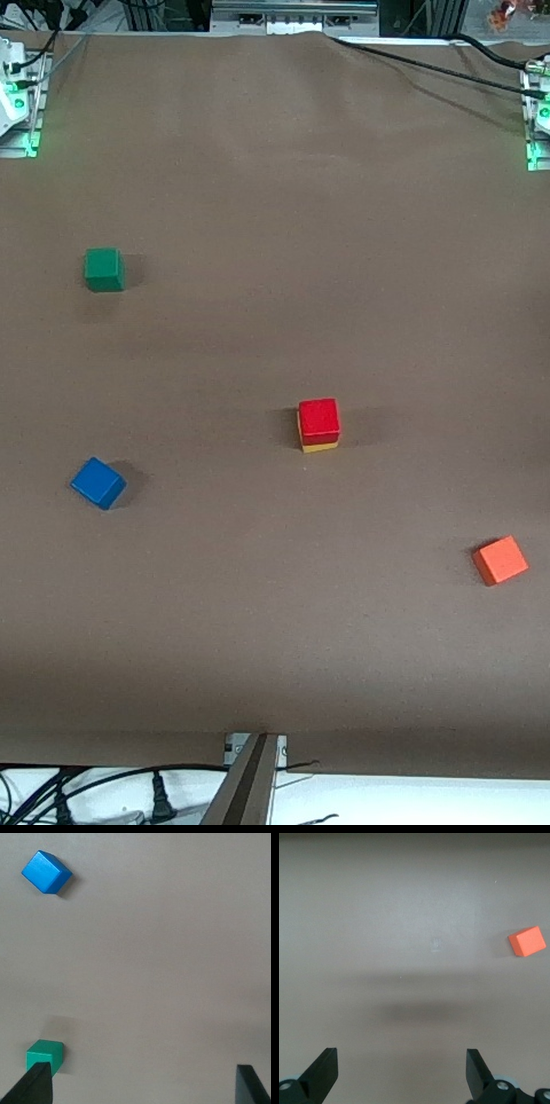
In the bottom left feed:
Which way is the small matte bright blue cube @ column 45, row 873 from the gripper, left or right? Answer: The small matte bright blue cube @ column 45, row 873? left.
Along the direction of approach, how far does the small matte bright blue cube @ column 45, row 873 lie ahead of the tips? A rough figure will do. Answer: 14 inches in the pointing direction.
